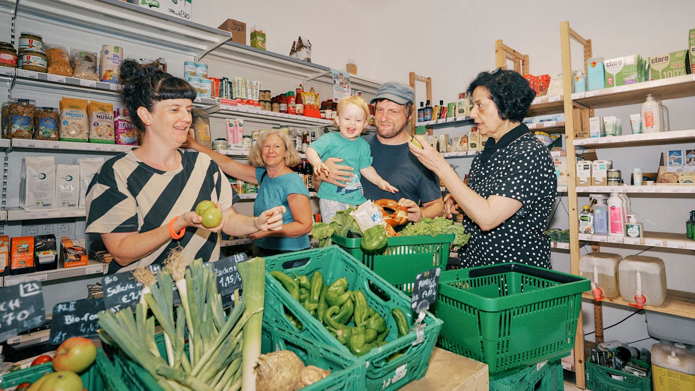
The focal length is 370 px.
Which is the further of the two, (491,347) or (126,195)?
(126,195)

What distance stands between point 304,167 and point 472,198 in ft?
8.99

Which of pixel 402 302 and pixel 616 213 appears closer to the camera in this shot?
pixel 402 302

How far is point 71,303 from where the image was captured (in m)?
0.88

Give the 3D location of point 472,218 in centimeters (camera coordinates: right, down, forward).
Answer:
(55, 10, 164)

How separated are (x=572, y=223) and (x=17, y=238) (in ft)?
14.5

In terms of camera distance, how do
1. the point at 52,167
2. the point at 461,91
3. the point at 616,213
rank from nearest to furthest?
1. the point at 52,167
2. the point at 616,213
3. the point at 461,91

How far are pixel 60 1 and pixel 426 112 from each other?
12.3ft

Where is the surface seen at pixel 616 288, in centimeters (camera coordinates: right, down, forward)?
(239, 82, 328)

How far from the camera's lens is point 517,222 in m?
1.72

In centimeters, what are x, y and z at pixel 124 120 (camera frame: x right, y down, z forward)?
(-172, -58, 286)

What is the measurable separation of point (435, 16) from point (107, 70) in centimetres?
437

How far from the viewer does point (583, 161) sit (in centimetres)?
348

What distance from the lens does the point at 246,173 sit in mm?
3094

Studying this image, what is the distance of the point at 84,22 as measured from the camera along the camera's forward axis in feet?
9.61

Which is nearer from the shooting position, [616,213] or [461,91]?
[616,213]

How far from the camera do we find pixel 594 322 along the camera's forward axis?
390 cm

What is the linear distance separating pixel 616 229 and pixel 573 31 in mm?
1931

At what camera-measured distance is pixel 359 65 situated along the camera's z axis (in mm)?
5945

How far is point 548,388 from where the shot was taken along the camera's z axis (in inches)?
55.7

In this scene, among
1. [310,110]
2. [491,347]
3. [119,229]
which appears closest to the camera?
[491,347]

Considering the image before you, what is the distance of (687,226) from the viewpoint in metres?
3.13

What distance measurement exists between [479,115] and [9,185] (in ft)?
10.7
